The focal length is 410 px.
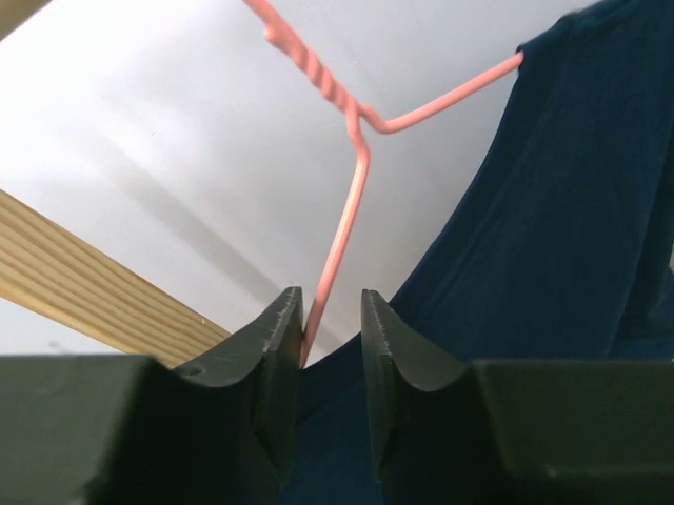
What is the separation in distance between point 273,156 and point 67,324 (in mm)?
194

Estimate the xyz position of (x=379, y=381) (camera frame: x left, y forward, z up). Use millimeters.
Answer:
(-9, 90, -28)

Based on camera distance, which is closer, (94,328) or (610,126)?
(610,126)

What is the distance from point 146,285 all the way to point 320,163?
17.2 cm

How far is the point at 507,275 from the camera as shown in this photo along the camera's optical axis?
0.176 m

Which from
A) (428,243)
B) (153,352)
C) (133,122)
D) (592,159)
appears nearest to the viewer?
(592,159)

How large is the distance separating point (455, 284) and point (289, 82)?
0.214m

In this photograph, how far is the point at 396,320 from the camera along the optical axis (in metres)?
0.114

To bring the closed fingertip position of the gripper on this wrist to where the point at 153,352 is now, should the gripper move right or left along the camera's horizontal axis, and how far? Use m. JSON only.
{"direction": "left", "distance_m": 0.121}

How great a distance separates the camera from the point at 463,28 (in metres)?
0.295

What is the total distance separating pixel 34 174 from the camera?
0.332 m

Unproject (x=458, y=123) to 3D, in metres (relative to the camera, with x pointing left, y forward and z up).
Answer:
(-0.102, 0.351, 0.110)

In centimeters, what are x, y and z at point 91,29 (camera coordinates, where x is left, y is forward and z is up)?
(16.1, 26.5, 14.4)

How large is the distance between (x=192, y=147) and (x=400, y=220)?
210mm

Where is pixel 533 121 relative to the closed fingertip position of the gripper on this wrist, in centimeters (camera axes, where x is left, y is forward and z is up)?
(-8.6, 2.6, 7.4)

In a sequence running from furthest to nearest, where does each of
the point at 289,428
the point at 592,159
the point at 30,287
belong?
the point at 30,287
the point at 592,159
the point at 289,428

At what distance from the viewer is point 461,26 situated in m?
0.294

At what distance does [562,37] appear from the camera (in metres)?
0.178

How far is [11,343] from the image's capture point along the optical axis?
1.526 ft

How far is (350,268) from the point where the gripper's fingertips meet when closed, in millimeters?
316

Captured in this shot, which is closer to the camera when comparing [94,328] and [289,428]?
[289,428]

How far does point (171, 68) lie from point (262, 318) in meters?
0.246

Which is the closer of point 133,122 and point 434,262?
point 434,262

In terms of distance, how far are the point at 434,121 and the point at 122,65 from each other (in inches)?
9.40

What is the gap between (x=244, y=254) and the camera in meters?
0.424

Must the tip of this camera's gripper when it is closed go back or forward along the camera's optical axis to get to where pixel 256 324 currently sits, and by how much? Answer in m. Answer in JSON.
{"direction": "back", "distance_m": 0.039}

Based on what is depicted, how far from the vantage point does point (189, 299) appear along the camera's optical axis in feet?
1.510
